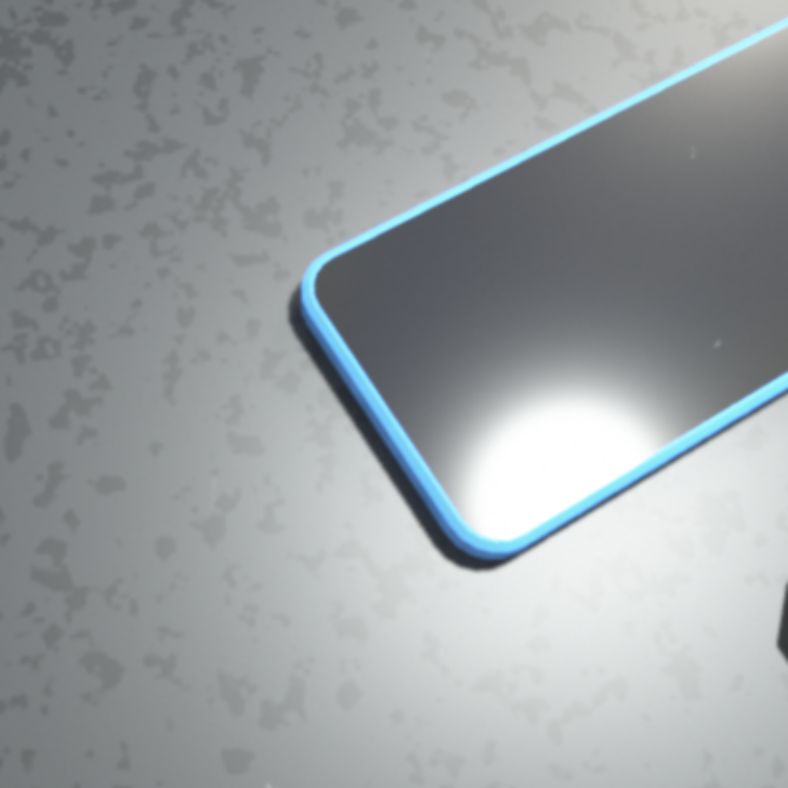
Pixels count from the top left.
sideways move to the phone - right by 66 millimeters
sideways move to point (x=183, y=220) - left by 21 millimeters
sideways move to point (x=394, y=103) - right by 24 millimeters
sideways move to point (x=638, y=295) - right by 70 millimeters
